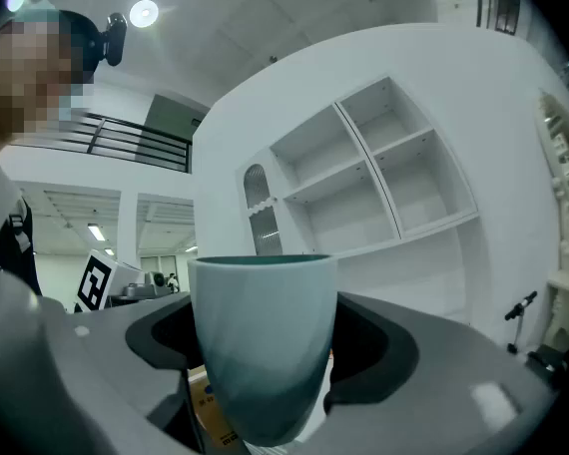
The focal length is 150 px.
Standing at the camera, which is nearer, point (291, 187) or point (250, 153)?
point (291, 187)

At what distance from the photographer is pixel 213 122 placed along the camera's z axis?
68.23 inches

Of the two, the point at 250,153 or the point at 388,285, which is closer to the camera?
the point at 388,285

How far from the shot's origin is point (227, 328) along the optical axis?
0.171ft

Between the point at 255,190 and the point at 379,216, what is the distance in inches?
25.83

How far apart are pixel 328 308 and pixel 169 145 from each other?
120.31 inches

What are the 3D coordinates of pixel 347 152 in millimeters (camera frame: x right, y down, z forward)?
(351, -406, 745)

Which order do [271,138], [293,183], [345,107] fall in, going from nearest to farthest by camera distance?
[345,107]
[293,183]
[271,138]

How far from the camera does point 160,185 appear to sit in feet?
5.081

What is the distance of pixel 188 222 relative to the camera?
272.8cm

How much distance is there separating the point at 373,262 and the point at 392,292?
0.575 ft

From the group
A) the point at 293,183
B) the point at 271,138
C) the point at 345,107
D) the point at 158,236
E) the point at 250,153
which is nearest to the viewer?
the point at 345,107

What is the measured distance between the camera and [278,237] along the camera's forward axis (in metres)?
0.707

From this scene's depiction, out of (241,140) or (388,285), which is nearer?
(388,285)

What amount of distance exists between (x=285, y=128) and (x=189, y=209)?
200.9 centimetres

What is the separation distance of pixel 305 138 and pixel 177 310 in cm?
88.3

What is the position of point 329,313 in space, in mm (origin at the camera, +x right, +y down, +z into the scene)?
(22, 41, 65)

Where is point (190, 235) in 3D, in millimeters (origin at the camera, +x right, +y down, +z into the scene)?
(-2525, 246, 3606)

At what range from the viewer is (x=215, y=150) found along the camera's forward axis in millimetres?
1619

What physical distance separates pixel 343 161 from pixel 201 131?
2383 millimetres

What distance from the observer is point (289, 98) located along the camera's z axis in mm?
982

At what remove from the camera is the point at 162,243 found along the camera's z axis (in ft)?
13.136

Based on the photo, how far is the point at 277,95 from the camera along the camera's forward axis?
3.489 ft
